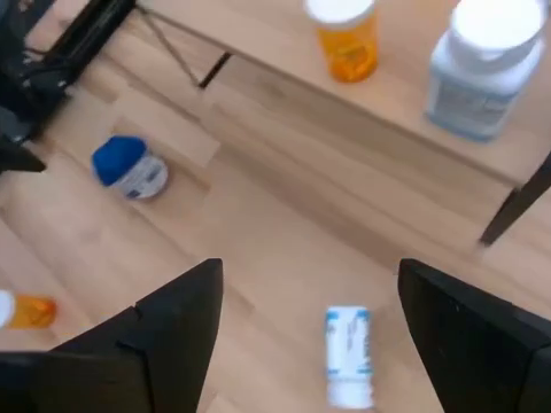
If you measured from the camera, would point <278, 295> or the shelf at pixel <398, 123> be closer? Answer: The shelf at pixel <398, 123>.
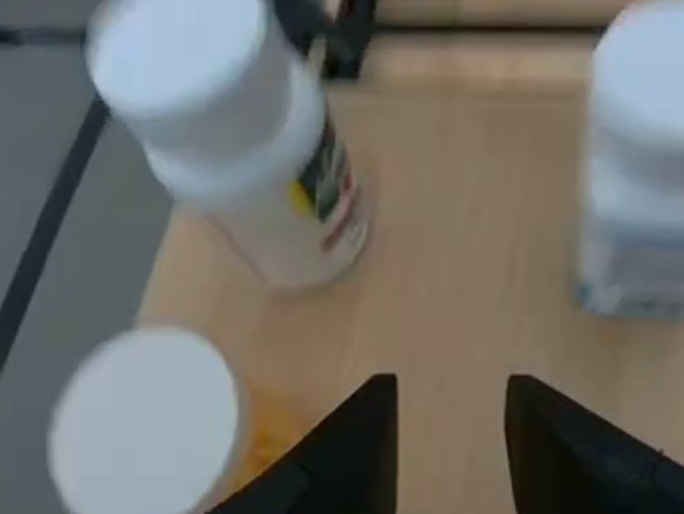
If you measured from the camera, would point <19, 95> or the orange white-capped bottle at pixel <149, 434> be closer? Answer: The orange white-capped bottle at pixel <149, 434>.
